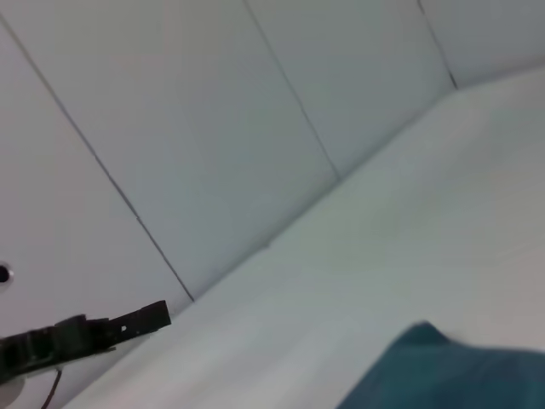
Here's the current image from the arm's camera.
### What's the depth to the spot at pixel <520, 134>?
76.4 cm.

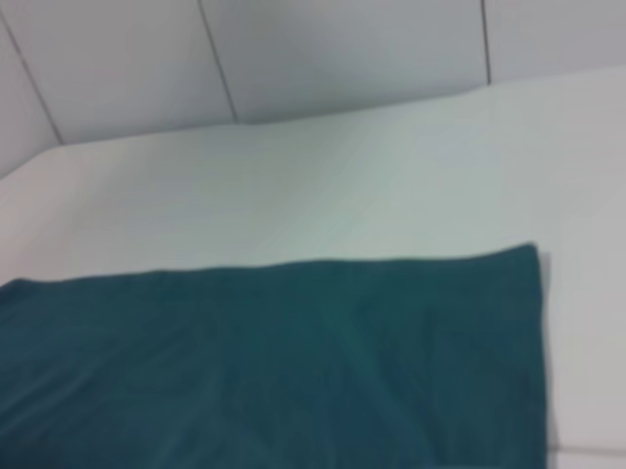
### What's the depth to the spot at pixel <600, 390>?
34.5 cm.

